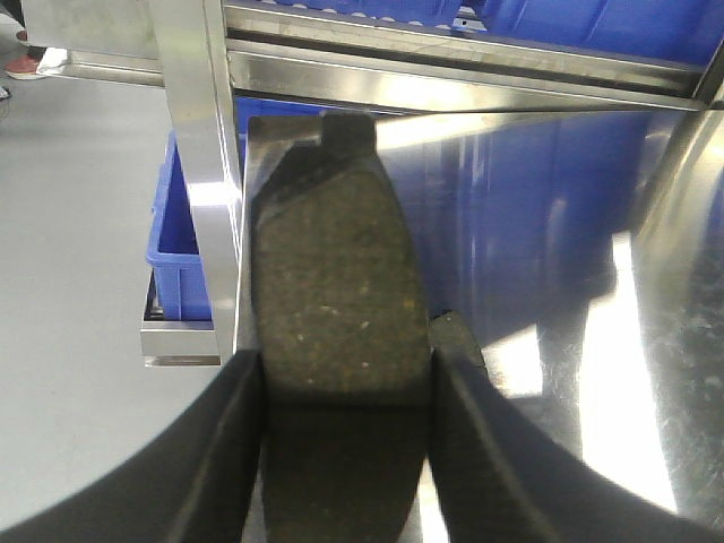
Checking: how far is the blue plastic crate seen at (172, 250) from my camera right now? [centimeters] 89.4 centimetres
